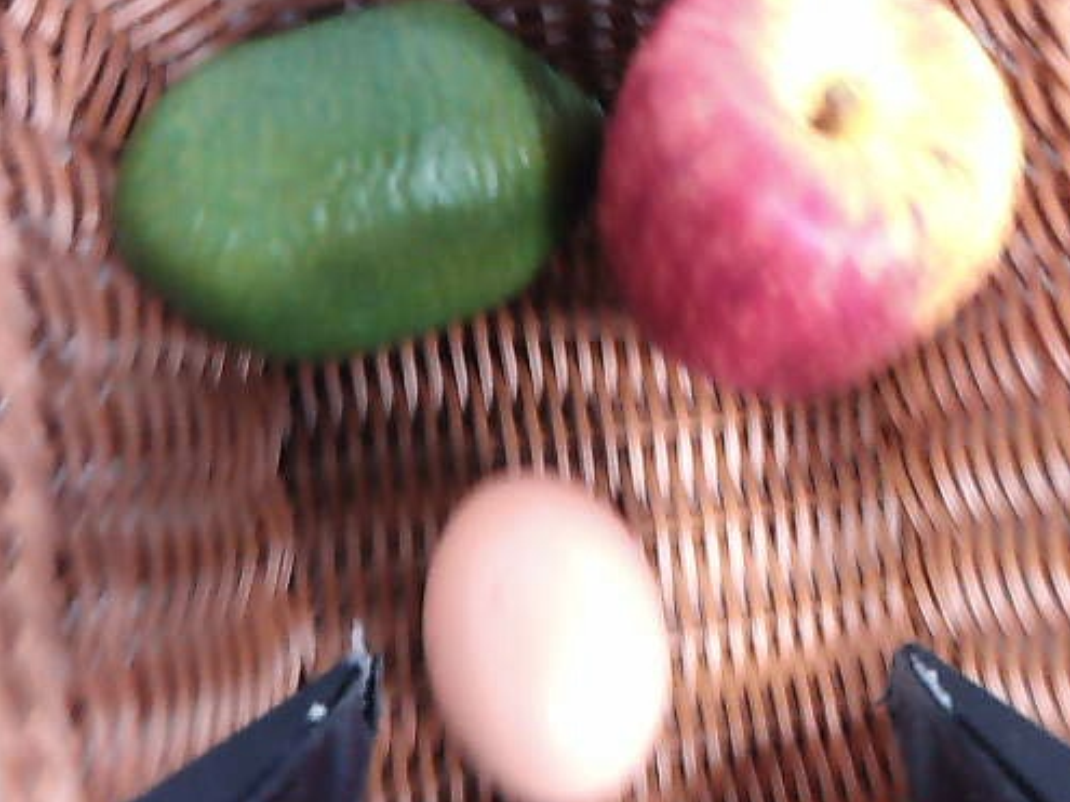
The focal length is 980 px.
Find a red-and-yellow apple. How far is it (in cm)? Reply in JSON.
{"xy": [813, 152], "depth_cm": 14.7}
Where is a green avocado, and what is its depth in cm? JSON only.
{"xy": [362, 176], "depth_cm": 15.6}
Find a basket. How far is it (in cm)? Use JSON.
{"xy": [193, 509], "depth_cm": 17.6}
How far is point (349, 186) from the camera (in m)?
0.16
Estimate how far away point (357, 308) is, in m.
0.17
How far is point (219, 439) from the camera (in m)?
0.18
